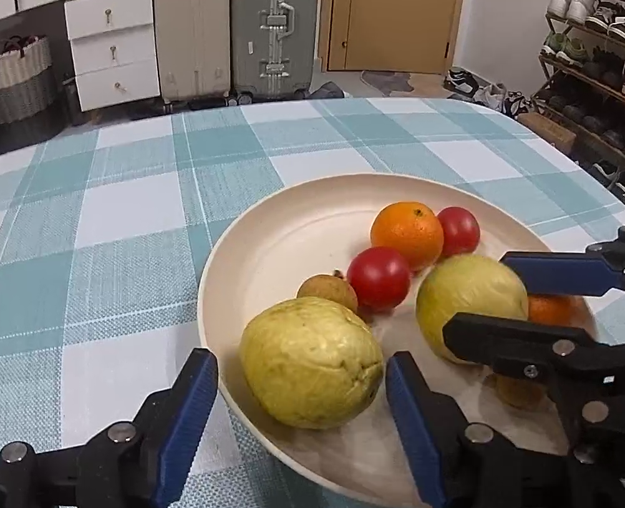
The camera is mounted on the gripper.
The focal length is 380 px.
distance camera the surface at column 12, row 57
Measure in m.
roughly 0.952 m
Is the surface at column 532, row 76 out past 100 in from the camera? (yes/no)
no
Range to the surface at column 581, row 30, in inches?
roughly 49.4 in
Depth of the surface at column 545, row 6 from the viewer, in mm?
roughly 1503 mm
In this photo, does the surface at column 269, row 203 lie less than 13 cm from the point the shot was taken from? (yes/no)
no
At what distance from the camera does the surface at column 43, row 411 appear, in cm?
roughly 12.8 cm
